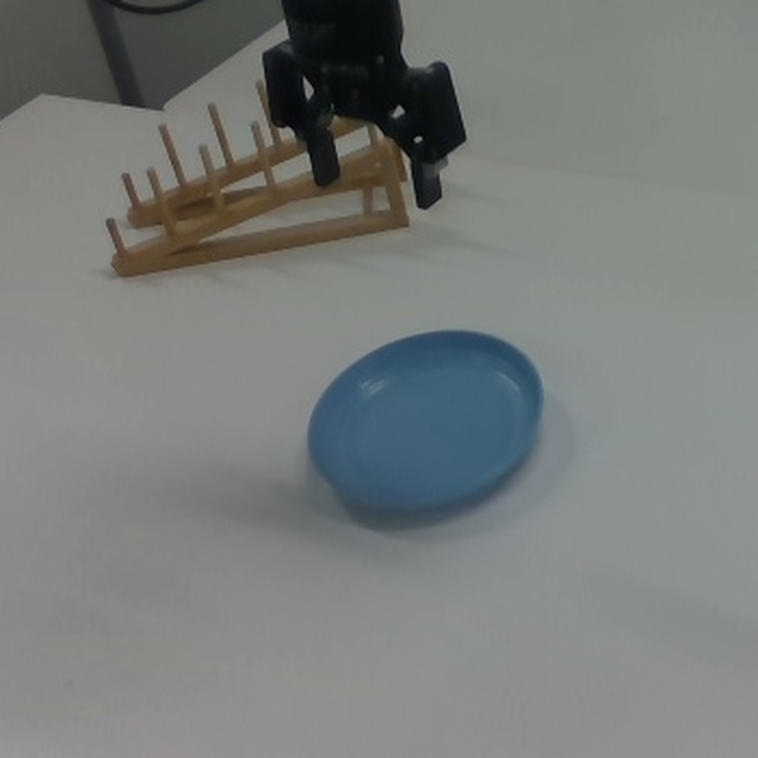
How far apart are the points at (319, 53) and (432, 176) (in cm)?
11.2
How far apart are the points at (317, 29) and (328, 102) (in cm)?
7.3
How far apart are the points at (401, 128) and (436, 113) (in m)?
0.03
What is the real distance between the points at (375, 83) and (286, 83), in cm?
8.6
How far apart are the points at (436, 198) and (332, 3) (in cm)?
15.3
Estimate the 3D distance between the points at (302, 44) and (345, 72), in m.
0.04
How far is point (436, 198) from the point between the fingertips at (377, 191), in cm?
5.7
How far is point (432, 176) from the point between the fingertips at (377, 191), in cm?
6.2
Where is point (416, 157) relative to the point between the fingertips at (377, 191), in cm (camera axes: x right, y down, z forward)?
3.4, -2.1, -5.6
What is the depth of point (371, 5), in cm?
83.2
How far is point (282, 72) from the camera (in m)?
0.91
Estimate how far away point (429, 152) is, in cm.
86.8
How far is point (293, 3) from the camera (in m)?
0.83
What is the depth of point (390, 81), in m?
0.86
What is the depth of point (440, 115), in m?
0.86
